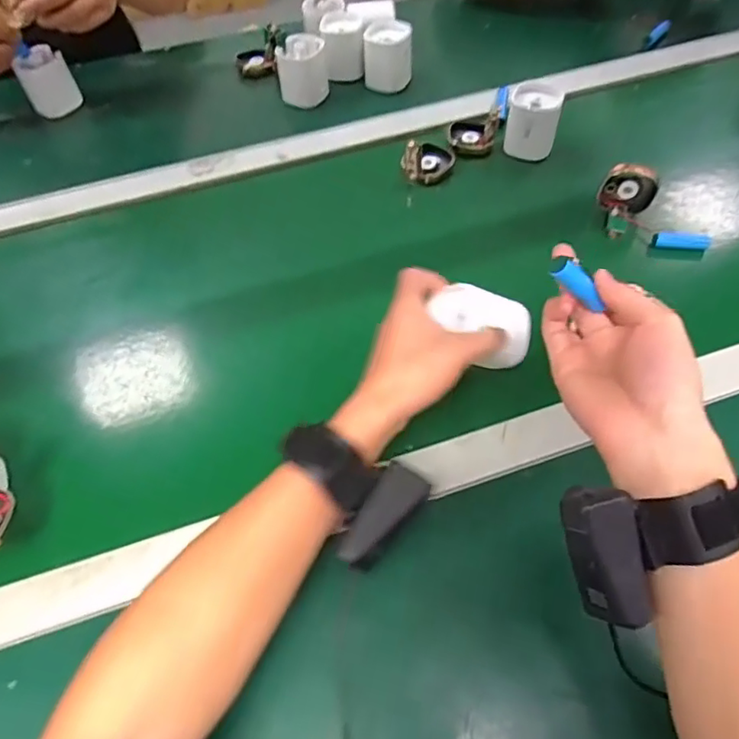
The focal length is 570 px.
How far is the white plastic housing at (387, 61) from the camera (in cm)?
75.4
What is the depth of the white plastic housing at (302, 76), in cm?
73.8
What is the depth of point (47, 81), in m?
0.722
